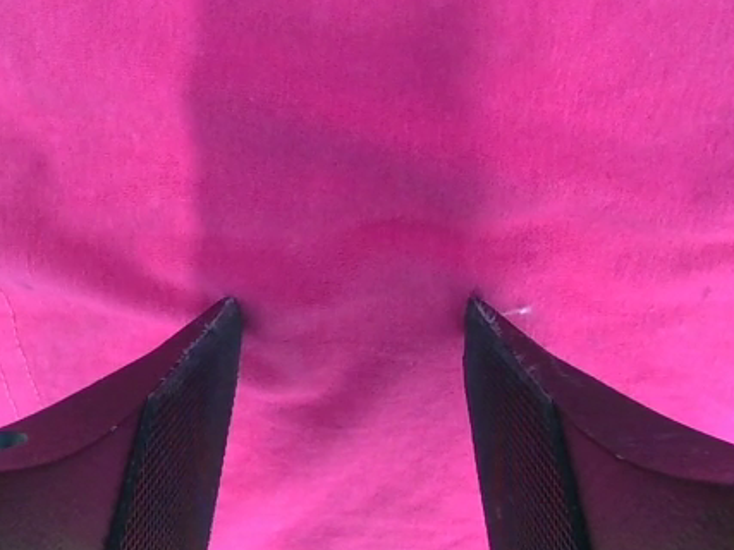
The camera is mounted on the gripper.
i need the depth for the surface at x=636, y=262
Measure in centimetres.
14.3
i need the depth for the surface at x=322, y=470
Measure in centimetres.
17.4
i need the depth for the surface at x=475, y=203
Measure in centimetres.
13.8
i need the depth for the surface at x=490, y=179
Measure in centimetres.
13.5
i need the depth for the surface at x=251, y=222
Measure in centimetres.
14.1
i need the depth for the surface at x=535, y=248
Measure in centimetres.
14.3
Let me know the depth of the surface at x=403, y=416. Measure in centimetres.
16.7
